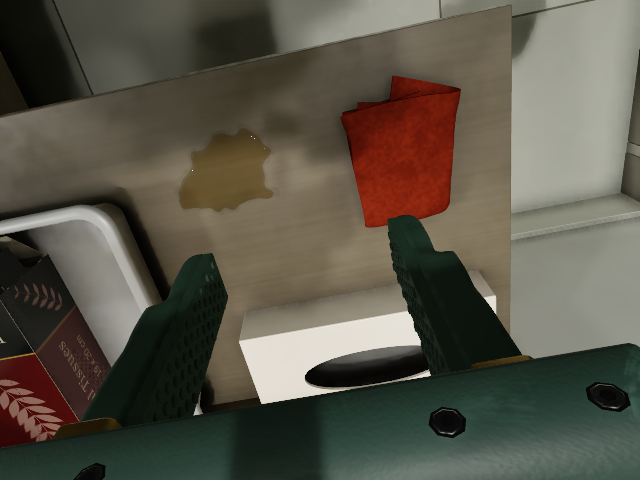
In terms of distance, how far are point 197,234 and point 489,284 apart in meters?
0.308

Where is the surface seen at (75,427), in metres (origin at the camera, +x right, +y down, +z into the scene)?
(-0.047, 0.036, 0.082)

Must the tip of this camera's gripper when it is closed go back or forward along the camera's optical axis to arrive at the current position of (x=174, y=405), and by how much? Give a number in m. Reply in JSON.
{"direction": "back", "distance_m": 0.053}

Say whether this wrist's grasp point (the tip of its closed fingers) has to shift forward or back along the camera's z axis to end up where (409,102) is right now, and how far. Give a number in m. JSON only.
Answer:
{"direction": "forward", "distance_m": 0.187}

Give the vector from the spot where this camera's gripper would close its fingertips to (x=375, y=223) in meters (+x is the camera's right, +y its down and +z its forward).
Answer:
(0.057, -0.022, 0.235)

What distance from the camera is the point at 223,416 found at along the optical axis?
0.065 m

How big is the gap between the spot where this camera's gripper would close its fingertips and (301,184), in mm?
249

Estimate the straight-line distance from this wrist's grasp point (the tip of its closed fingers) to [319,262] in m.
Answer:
0.280

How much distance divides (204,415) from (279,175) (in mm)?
336

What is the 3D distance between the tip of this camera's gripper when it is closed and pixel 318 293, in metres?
0.301

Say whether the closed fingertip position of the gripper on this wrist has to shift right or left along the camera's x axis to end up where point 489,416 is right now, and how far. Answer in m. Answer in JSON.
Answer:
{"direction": "right", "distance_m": 0.028}

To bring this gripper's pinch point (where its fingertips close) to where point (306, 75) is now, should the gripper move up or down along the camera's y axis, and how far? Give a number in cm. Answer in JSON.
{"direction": "up", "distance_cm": 14.4}

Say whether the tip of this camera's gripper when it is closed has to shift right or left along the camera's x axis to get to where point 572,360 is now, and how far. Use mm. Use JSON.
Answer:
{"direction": "right", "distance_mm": 42}

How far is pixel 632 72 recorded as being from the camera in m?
0.736

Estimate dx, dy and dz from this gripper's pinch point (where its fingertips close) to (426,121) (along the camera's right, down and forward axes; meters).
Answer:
(0.093, -0.105, 0.196)

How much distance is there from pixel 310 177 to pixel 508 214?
0.198 m

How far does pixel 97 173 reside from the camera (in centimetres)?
38.4

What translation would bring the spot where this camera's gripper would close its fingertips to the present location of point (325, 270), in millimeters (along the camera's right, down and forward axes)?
(11, 25, 284)

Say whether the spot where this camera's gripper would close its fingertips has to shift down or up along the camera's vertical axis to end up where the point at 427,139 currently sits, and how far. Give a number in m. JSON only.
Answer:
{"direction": "up", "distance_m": 0.091}

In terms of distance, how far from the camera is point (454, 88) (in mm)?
340
